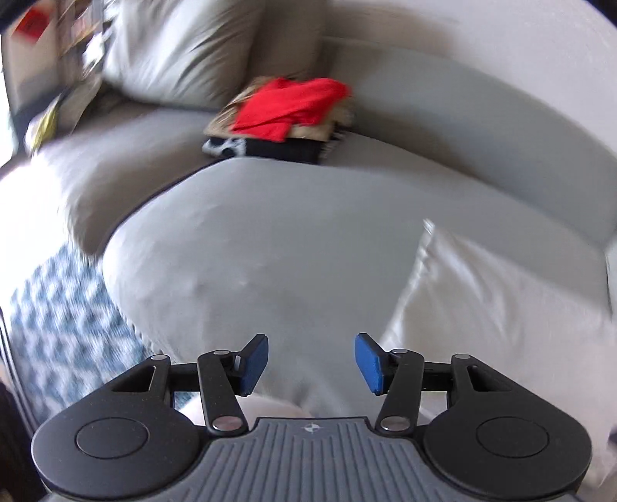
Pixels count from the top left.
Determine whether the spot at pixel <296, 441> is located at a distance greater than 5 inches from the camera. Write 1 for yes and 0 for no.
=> 0
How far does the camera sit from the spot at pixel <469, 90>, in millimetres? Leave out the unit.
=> 518
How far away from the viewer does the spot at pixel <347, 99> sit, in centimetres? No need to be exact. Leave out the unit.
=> 54
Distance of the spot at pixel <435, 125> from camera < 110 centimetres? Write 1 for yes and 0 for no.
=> 1
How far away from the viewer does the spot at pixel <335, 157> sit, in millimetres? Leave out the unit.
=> 524
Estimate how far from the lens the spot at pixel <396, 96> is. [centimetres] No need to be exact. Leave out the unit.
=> 60
